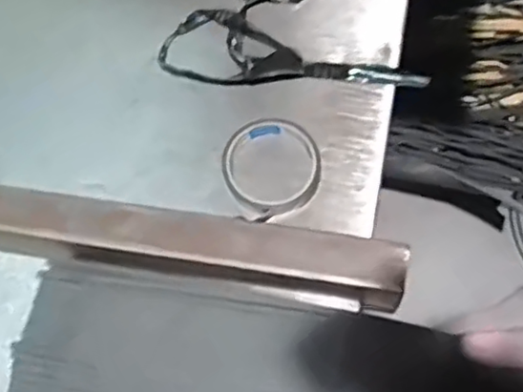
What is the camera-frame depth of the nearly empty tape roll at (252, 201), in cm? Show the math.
Edge pixels: (270, 119), (269, 221)
True size across the line of sight ≈ 9.4 cm
Size in pixels = √((270 - 269)² + (221 - 119)²) = 102 px
Focal length ≈ 640 px
Distance = focal length · true size / size in pixels = 640 · 9.4 / 102 = 59.0 cm
